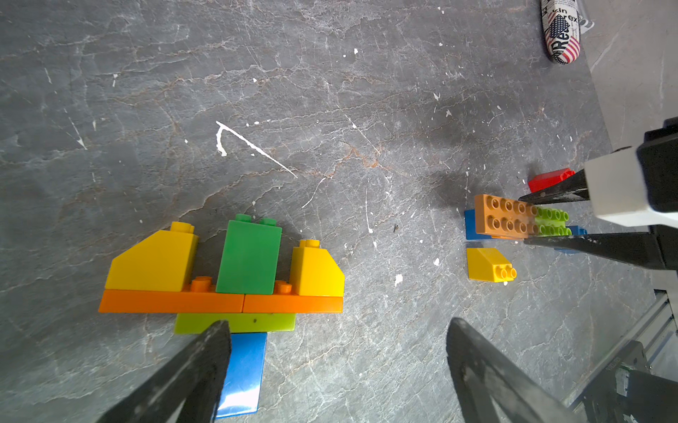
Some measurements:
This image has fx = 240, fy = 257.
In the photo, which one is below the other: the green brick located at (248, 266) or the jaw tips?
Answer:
The jaw tips.
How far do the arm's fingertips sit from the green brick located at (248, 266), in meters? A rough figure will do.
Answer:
0.07 meters.
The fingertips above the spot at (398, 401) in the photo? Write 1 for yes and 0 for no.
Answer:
1.
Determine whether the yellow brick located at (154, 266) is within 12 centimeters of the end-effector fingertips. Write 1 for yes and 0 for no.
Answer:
1
